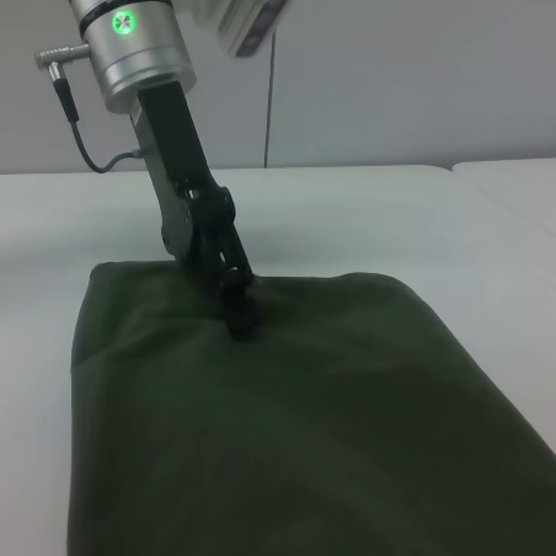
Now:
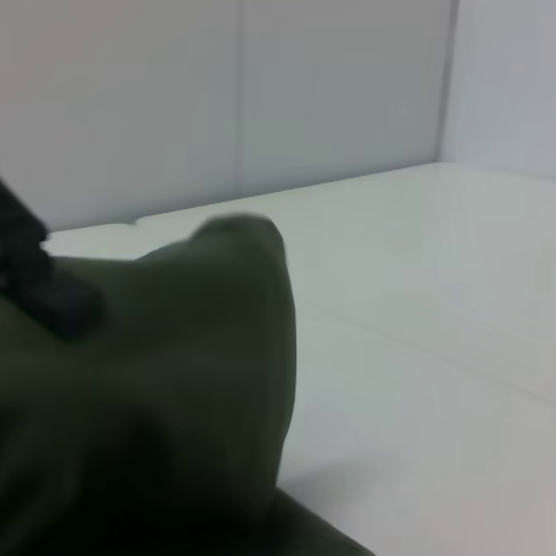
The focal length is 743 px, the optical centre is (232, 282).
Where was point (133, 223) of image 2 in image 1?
[450, 168]
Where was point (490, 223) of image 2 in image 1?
out of view
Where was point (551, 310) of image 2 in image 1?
out of view
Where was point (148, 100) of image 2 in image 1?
[498, 31]
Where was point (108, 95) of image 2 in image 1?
[455, 22]
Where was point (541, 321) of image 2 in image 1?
out of view
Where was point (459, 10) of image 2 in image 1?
out of view
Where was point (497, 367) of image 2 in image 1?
out of view
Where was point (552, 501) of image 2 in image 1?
out of view
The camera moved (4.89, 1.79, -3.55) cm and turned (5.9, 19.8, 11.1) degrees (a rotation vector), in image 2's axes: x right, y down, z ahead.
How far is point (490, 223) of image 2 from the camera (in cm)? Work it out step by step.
Same point in image 1: out of view, so can't triangulate
Estimated depth ≈ 90.9 cm
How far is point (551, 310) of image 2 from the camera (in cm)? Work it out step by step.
Same point in image 1: out of view, so can't triangulate
Estimated depth ≈ 63.6 cm
